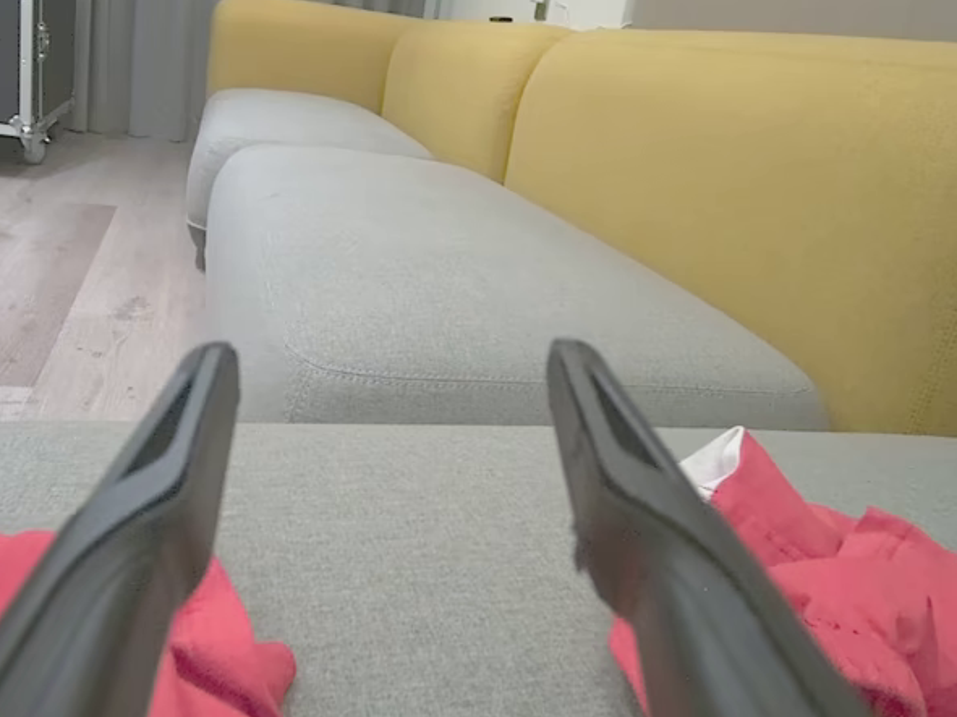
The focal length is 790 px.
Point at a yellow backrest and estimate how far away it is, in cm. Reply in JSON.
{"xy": [930, 201], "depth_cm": 72.5}
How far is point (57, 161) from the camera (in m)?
2.686
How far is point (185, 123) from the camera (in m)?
3.471
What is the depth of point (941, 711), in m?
0.245
